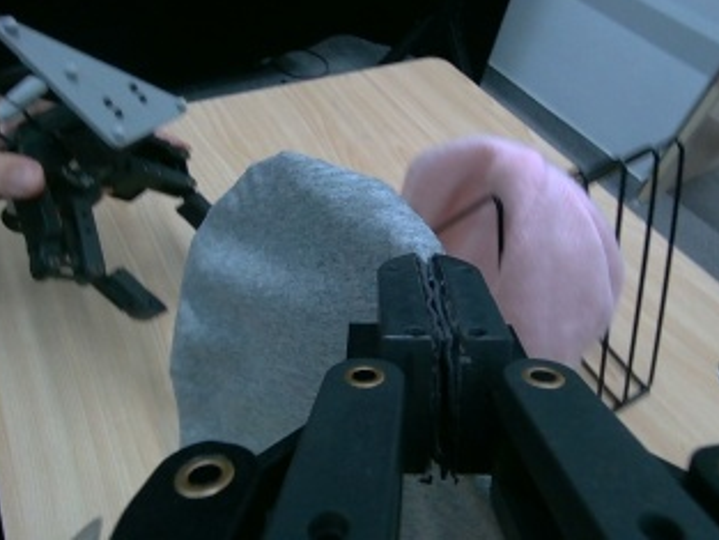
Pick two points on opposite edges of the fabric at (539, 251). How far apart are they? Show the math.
Actual size ≈ 13.0 cm
Edge pixels: (452, 141), (604, 332)
Size in the image = √((604 - 452)² + (332 - 141)²) = 244 px
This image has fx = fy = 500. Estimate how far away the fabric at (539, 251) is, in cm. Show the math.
Depth = focal length × actual size / size in the image = 500 × 13.0 / 244 = 26.6 cm
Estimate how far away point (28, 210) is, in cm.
27.7
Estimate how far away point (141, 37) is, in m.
1.42
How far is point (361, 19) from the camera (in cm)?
177.1
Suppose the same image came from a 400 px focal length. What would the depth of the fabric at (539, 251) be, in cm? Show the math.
Depth = focal length × actual size / size in the image = 400 × 13.0 / 244 = 21.3 cm
